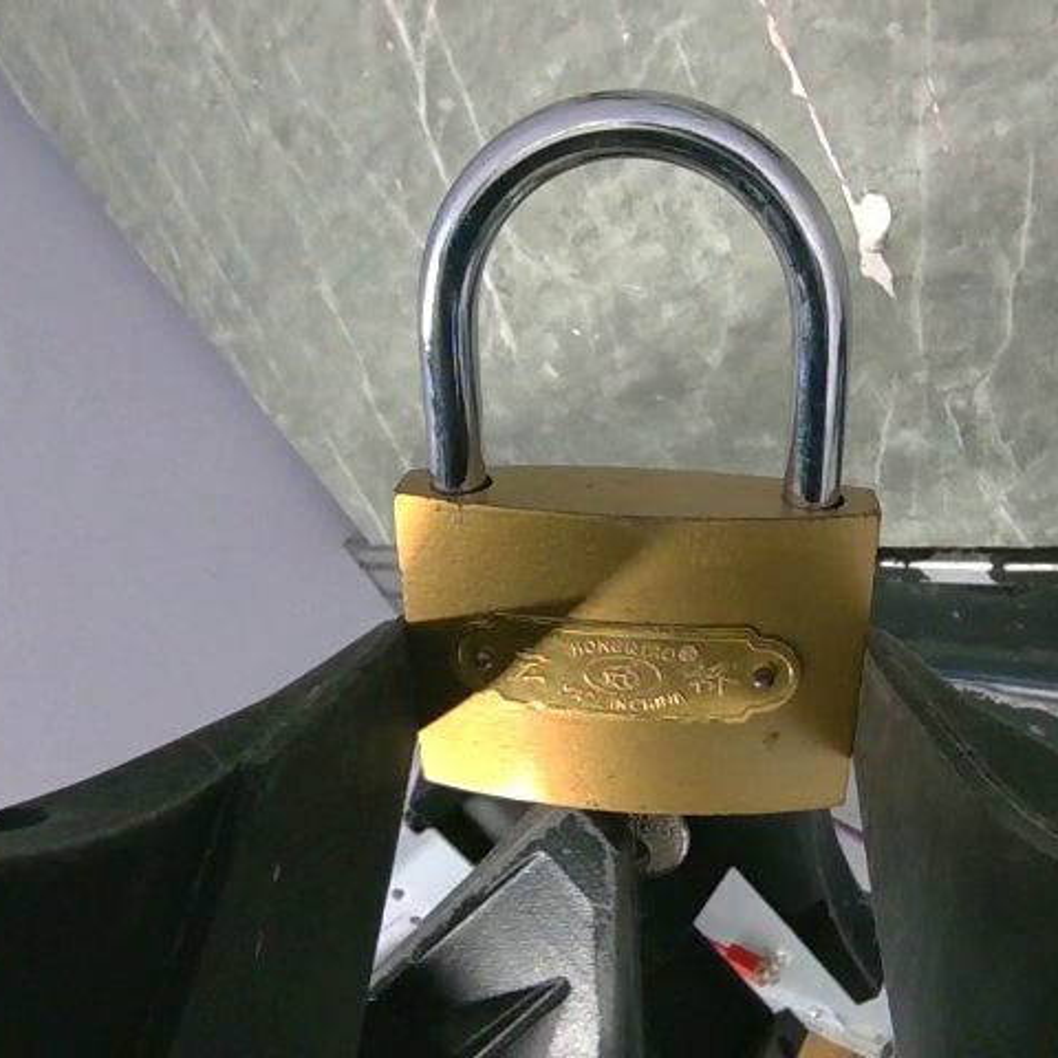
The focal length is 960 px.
What's the actual width across the brass padlock, in centimetres? Answer: 5 cm
What's the depth of the brass padlock in this frame, in centimetres? Answer: 13 cm
What's the overall length of the brass padlock, in centimetres? Answer: 10 cm
